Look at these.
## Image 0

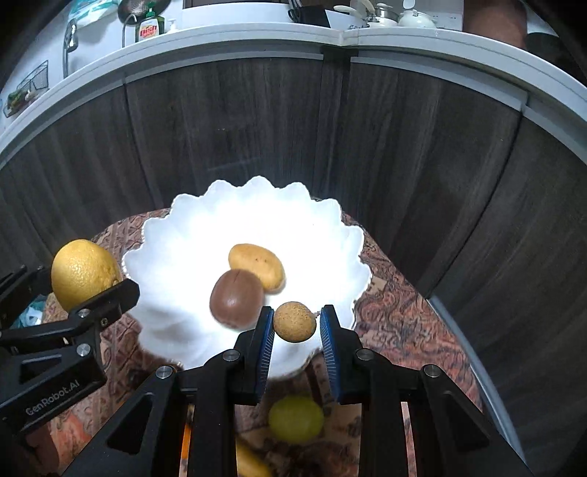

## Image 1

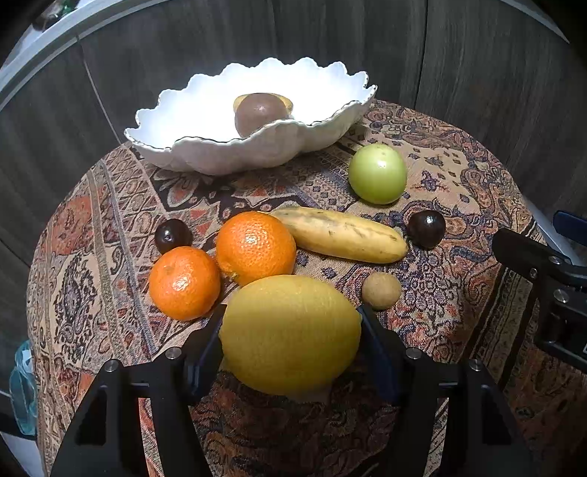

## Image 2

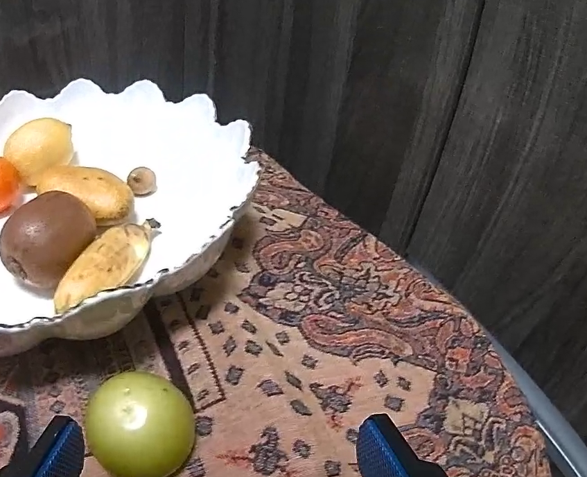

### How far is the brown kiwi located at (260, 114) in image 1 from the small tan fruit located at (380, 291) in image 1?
Estimated: 182 mm.

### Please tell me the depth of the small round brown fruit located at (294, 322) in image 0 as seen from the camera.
Its depth is about 107 mm.

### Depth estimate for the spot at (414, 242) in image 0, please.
Estimated at 346 mm.

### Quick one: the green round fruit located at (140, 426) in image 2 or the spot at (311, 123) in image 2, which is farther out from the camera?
The spot at (311, 123) in image 2 is more distant.

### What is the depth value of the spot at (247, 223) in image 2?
299 mm, roughly.

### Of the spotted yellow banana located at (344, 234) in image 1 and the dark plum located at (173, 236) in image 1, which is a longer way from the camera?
The dark plum is further.

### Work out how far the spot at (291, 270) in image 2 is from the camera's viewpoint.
Maybe 272 mm.

